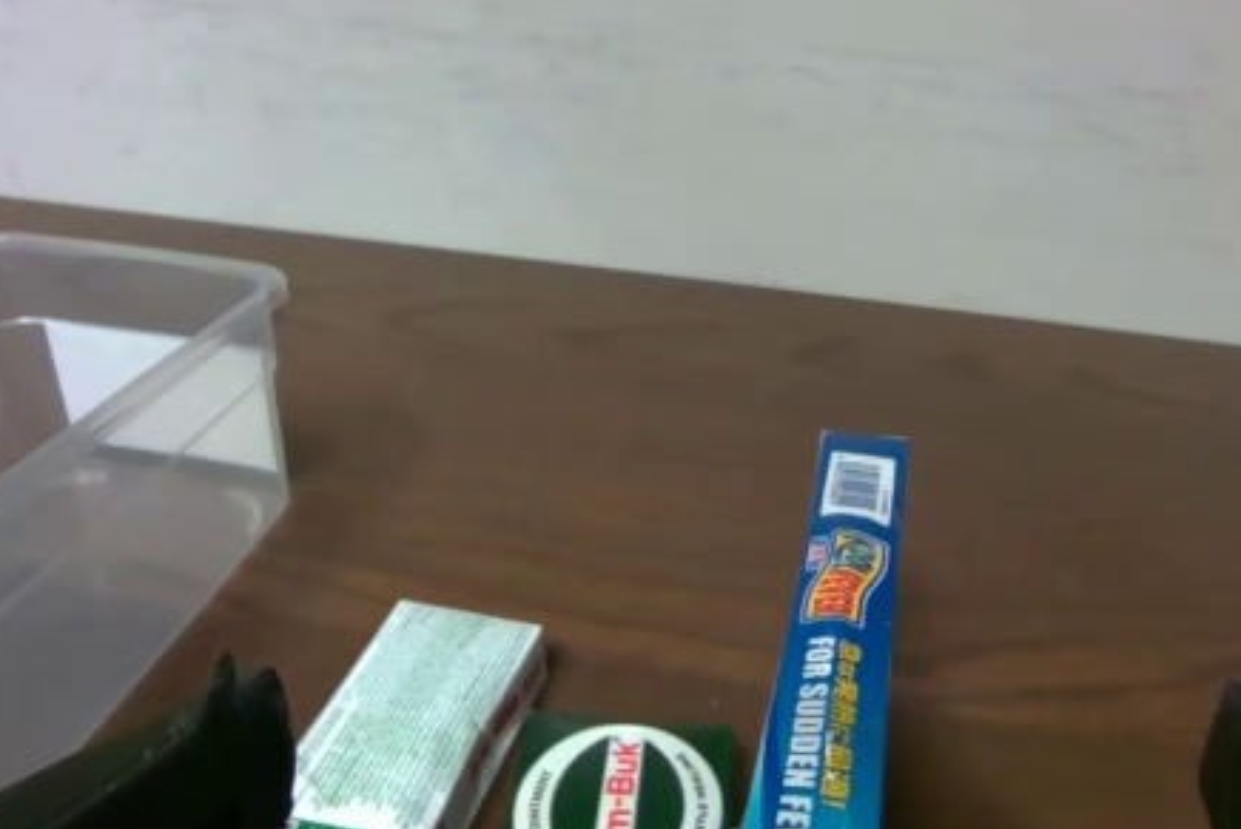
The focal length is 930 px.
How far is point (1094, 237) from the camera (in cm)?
58.3
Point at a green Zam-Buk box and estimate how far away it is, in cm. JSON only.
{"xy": [619, 816], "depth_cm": 24.7}
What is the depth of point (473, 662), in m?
0.287
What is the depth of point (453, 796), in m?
0.251
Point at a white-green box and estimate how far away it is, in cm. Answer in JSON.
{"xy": [402, 776], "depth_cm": 24.9}
